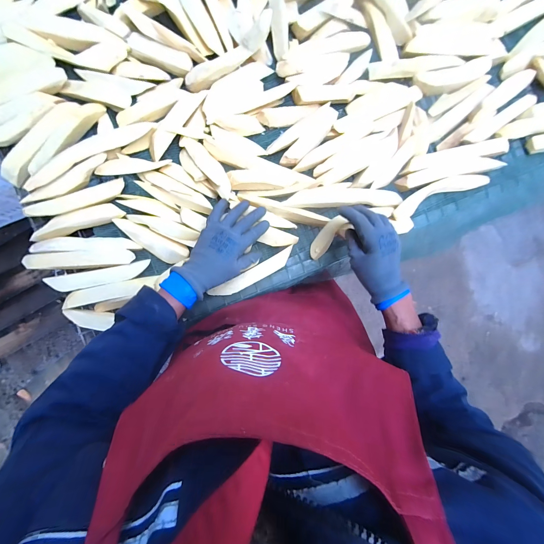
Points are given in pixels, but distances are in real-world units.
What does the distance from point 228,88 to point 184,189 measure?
202 millimetres

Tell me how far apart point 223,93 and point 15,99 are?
35.3 cm

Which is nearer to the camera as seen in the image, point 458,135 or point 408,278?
point 458,135

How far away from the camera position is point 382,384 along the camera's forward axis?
0.214 m

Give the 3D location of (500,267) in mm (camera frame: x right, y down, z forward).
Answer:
(1246, -26, 1384)

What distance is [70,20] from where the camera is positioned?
0.452 metres

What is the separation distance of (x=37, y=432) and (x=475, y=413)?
50.9 cm

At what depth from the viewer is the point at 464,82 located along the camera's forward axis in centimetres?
49.4

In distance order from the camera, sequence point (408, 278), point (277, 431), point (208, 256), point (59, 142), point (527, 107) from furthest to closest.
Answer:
point (408, 278) → point (527, 107) → point (59, 142) → point (208, 256) → point (277, 431)

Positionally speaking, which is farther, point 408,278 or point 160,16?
point 408,278

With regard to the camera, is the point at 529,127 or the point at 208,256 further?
the point at 529,127

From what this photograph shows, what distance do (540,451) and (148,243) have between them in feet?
8.026

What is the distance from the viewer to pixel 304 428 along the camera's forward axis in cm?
14.7

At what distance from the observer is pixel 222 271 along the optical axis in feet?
1.359

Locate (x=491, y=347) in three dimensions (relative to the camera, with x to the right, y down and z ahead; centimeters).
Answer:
(123.3, 42.6, 142.5)

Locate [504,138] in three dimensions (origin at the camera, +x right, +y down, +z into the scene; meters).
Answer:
(0.463, -0.267, 0.507)

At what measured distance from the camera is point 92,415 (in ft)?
0.950

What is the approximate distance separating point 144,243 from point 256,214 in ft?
0.725

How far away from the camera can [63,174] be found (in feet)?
1.489

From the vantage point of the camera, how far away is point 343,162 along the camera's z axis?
495 millimetres

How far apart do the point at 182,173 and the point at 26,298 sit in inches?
51.10

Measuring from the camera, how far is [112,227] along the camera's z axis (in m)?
0.498

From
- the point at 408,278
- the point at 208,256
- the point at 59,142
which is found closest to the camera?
the point at 208,256
